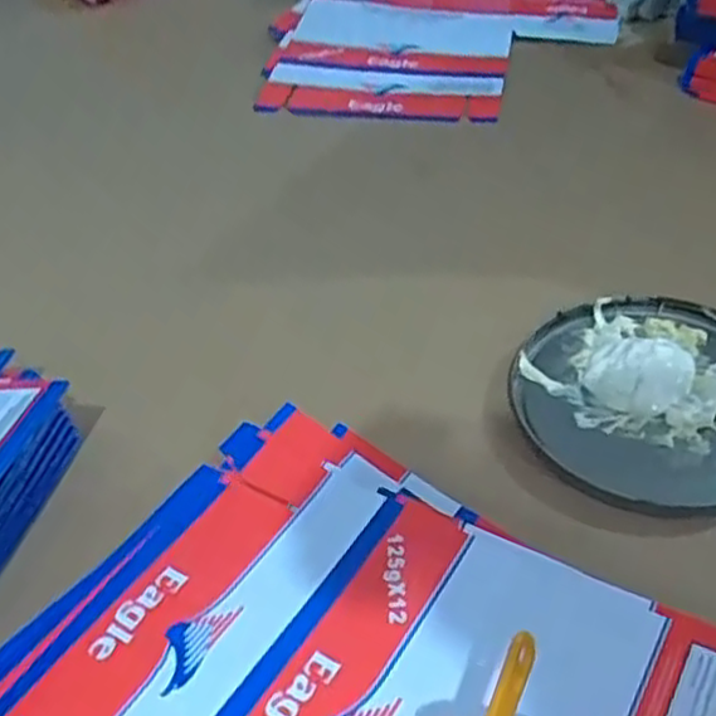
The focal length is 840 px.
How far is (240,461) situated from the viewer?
476 millimetres

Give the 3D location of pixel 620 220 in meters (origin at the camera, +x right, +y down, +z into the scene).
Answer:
(0.305, -0.159, 0.954)

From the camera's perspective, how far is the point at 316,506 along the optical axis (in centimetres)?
45.1

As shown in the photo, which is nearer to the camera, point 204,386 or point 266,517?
point 266,517

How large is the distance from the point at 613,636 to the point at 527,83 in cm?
68.0

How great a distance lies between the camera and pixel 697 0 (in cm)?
68.5

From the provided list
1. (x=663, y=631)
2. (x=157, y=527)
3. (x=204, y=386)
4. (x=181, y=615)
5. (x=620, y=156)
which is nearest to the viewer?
(x=663, y=631)

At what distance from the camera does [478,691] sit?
1.198ft

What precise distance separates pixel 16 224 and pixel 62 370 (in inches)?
3.89

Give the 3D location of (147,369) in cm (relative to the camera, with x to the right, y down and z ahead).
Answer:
(-13.8, 0.7, 55.8)

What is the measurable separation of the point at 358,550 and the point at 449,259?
694mm

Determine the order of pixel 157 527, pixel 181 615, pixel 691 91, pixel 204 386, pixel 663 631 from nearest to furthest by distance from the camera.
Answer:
pixel 663 631 < pixel 181 615 < pixel 157 527 < pixel 204 386 < pixel 691 91

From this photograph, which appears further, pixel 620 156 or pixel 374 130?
pixel 620 156

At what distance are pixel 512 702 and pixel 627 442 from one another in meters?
0.22

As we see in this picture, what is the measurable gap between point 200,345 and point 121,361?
2.24 inches

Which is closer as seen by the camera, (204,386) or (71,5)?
(204,386)

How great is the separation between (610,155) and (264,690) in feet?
2.29

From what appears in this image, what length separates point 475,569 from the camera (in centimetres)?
41.2

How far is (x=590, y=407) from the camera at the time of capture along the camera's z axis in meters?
0.50

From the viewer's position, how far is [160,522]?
449 millimetres

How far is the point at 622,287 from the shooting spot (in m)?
1.03

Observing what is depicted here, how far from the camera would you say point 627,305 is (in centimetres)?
55.5

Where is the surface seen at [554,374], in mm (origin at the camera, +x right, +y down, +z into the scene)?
(123, 10, 518)
